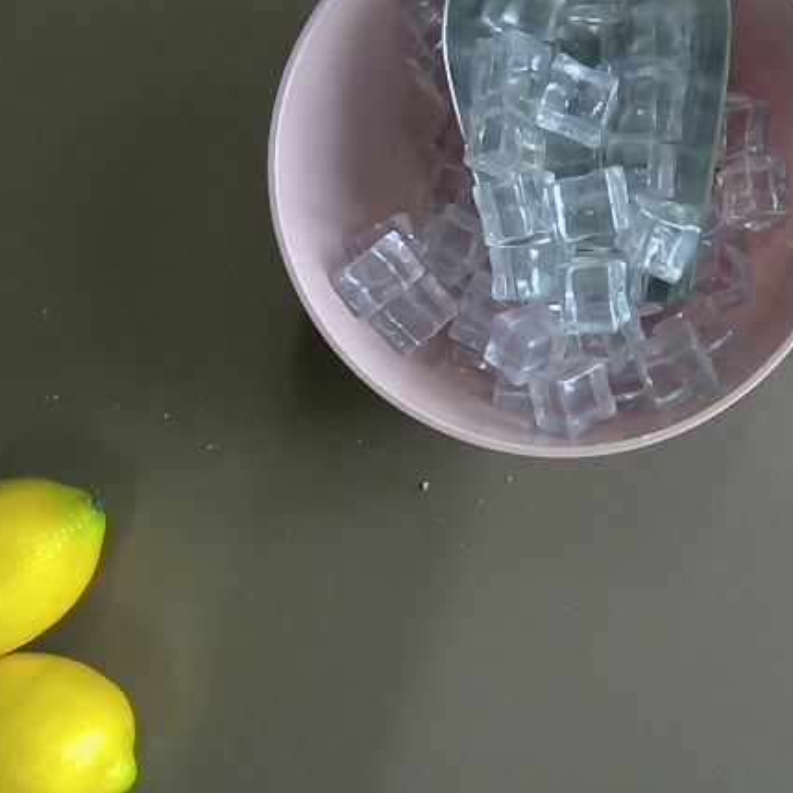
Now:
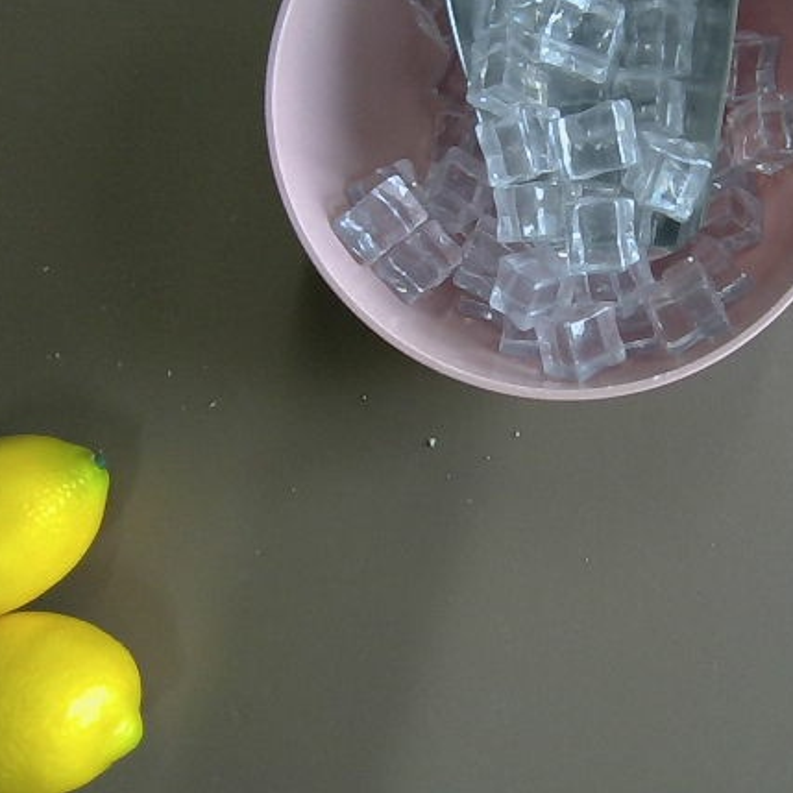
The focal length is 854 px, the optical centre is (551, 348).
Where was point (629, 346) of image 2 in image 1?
[619, 399]
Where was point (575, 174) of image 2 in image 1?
[569, 237]
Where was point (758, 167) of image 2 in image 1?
[747, 225]
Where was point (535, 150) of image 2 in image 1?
[529, 213]
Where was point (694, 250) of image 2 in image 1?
[683, 306]
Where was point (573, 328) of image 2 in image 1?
[566, 385]
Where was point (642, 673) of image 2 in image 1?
[630, 716]
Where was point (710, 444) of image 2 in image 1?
[699, 490]
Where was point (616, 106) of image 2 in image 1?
[609, 173]
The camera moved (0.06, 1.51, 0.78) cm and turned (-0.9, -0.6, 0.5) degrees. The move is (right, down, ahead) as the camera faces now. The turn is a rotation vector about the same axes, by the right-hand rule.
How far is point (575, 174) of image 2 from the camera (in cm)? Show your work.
Match in image 1: (569, 237)
Lens distortion: small
Corrected for the turn = (569, 237) rotated by (0.9, 0.6, -0.5) degrees = (577, 223)
Parallax in y = 223 - 174 = 49 px
Pixels from centre = 223 - 348 = -125 px
Depth = (focal length * move down - pixels from centre * move ahead) / parallax = (854 * 1.51 - (-125) * 0.78) / 49 = (1289.54 - (-97.5)) / 49 = 1387.04 / 49 = 28.3 cm
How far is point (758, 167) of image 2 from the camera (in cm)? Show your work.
Match in image 1: (747, 225)
Lens distortion: small
Corrected for the turn = (747, 225) rotated by (0.9, 0.6, -0.5) degrees = (756, 209)
Parallax in y = 209 - 167 = 42 px
Pixels from centre = 209 - 348 = -139 px
Depth = (focal length * move down - pixels from centre * move ahead) / parallax = (854 * 1.51 - (-139) * 0.78) / 42 = (1289.54 - (-108.42)) / 42 = 1397.96 / 42 = 33.3 cm
